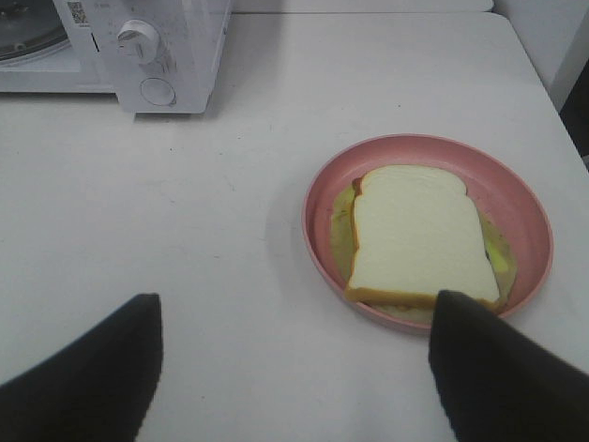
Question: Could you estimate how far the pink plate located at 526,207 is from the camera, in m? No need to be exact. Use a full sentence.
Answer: In this image, the depth of the pink plate located at 526,207 is roughly 0.42m.

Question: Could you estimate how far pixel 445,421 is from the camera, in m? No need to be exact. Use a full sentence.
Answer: In this image, the depth of pixel 445,421 is roughly 0.33m.

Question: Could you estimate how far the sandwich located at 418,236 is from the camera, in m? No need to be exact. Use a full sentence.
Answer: In this image, the depth of the sandwich located at 418,236 is roughly 0.37m.

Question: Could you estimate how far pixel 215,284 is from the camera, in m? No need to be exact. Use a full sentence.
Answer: In this image, the depth of pixel 215,284 is roughly 0.40m.

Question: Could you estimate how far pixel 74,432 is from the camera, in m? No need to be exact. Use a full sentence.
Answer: In this image, the depth of pixel 74,432 is roughly 0.08m.

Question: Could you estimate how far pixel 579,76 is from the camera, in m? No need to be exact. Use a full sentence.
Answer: In this image, the depth of pixel 579,76 is roughly 0.54m.

